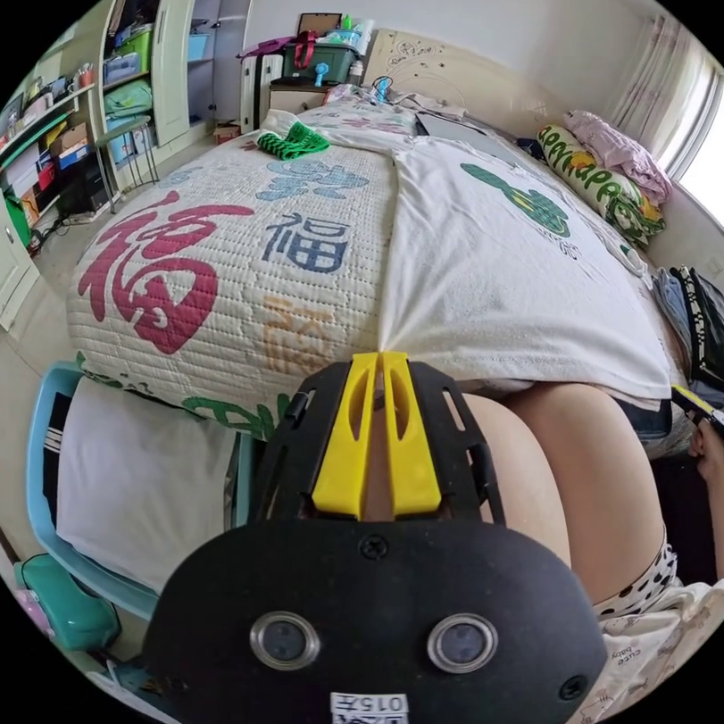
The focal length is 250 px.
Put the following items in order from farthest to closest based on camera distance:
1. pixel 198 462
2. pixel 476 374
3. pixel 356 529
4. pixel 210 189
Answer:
pixel 198 462
pixel 210 189
pixel 476 374
pixel 356 529

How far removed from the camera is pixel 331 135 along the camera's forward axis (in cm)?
50.4

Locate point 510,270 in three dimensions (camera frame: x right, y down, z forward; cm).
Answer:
(20.9, -12.9, 30.1)

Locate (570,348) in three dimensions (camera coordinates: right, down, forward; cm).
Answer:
(26.2, -1.4, 24.7)

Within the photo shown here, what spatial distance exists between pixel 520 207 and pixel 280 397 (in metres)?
0.640

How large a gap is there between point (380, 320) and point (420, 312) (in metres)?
0.042

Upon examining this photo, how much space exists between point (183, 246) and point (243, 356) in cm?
15.0

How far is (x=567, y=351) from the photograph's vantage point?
244 millimetres

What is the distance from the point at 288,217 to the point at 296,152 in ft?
0.943

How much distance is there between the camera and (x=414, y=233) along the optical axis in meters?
0.307

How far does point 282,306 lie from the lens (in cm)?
23.6

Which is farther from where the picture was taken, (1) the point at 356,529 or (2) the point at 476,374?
(2) the point at 476,374

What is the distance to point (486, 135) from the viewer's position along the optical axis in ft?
3.973

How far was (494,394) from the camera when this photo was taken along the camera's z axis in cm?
24.6

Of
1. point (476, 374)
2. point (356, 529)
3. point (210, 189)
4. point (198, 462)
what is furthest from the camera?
point (198, 462)

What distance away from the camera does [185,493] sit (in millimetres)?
348

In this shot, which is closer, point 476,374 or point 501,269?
point 476,374

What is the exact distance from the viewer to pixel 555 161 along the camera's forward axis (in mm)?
1243

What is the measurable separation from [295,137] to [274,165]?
16.5cm

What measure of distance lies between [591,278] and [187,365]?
2.332ft

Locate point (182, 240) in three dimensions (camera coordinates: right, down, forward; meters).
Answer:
(-0.214, -0.138, 0.230)

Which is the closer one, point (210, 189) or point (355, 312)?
point (355, 312)

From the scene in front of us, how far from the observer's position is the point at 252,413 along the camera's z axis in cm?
30.5
